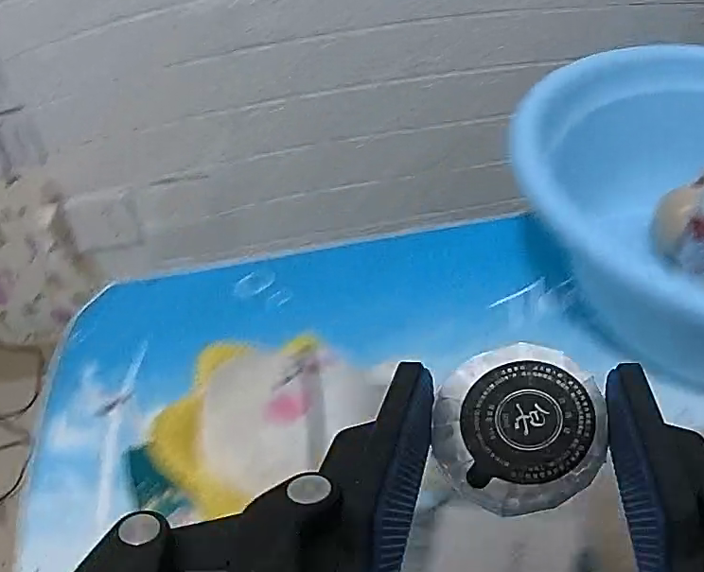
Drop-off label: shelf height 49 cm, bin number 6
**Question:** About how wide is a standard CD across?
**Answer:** A standard CD is about 12 cm across.

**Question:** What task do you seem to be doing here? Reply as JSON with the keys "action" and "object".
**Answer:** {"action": "holding or moving with the gripper", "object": "round clear-wrapped item with a black label"}

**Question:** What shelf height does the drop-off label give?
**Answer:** The label gives a shelf height of 49 cm.

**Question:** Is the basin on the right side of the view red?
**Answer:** No, it's light blue.

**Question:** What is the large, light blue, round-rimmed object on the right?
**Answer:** It is a plastic basin.

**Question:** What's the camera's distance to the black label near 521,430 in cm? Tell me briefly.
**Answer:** The black label near 521,430 appears at a camera distance of 11.4 cm.

